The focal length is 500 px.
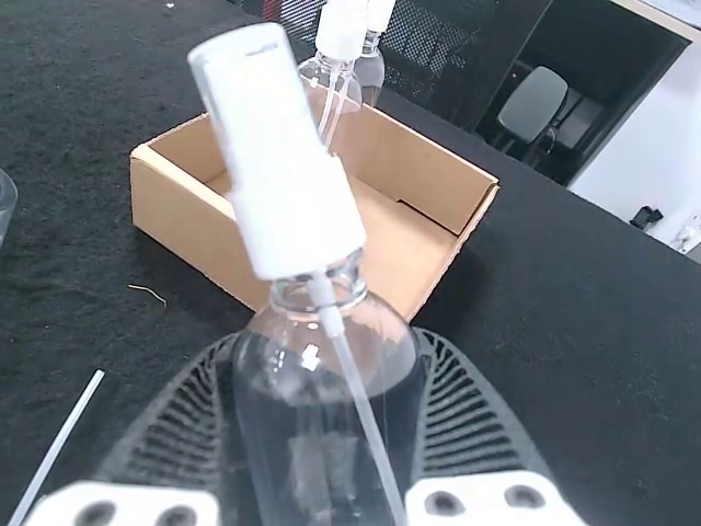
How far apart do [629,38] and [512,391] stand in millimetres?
1233

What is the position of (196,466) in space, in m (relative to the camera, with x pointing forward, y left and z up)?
(0.088, 0.026, -0.037)

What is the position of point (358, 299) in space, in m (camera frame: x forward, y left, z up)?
(0.105, -0.003, -0.009)

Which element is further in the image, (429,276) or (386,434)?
(429,276)

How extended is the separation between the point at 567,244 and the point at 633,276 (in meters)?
0.05

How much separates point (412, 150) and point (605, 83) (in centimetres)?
118.8

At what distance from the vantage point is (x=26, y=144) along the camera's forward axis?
11.05 inches

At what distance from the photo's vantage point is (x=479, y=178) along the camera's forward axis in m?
0.31

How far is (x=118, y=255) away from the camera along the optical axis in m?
0.25

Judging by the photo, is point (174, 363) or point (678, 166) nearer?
point (174, 363)

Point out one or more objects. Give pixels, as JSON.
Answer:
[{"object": "clear bottle", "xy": [319, 406]}]

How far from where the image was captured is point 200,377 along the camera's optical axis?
108mm

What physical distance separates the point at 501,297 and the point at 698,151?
1251mm

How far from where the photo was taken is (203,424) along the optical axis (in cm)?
9.7

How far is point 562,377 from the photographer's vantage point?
0.907 feet

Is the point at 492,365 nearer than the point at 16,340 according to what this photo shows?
No

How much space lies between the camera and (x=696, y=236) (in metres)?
1.08

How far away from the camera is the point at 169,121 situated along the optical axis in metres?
0.33
